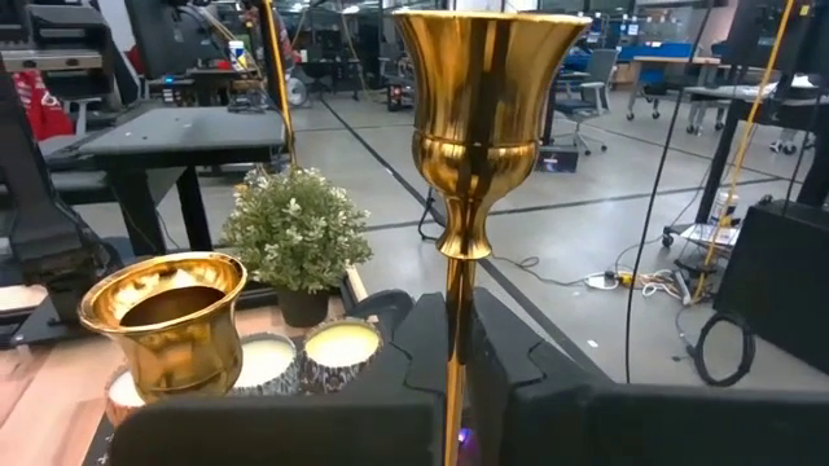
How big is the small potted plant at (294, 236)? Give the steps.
Actual span: about 17.7 cm
Endpoints: (240, 185), (341, 280)
Span in the image = sqrt((341 - 240)^2 + (280 - 185)^2) = 139 px
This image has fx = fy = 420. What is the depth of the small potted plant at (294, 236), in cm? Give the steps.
Distance = focal length * actual span / span in the image = 420 * 17.7 / 139 = 53.5 cm
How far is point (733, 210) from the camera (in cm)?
265.6
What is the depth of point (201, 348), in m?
0.09
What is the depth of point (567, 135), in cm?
484.2
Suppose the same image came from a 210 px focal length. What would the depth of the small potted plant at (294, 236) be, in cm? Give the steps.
Distance = focal length * actual span / span in the image = 210 * 17.7 / 139 = 26.7 cm
